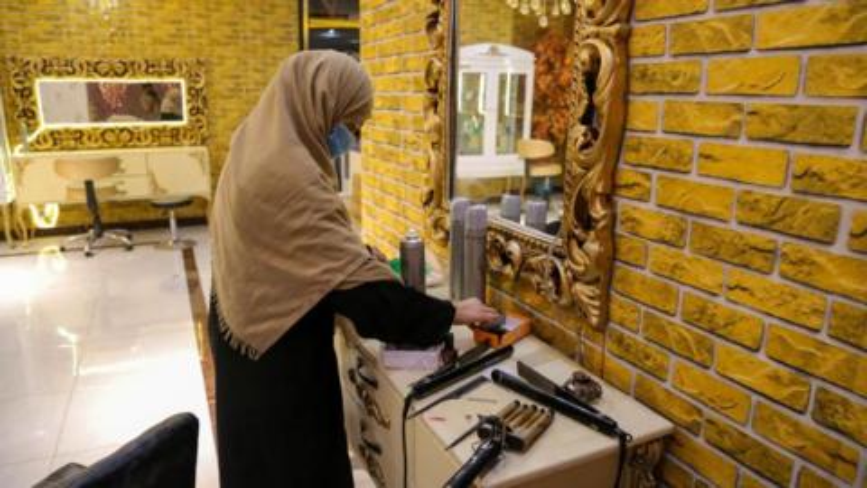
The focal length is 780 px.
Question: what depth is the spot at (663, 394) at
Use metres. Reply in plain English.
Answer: It's roughly 1.79 m from the lens.

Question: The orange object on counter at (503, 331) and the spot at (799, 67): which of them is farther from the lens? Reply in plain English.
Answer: Looks like the orange object on counter at (503, 331).

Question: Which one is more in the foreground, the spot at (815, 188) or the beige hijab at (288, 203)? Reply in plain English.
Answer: The nearer one is the spot at (815, 188).

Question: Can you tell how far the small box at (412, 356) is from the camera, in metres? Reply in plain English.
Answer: 1.98 m from the camera.

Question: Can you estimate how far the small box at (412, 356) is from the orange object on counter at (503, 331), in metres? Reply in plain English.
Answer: My estimate is 0.26 m.

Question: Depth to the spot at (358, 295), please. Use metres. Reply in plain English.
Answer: About 1.83 m.

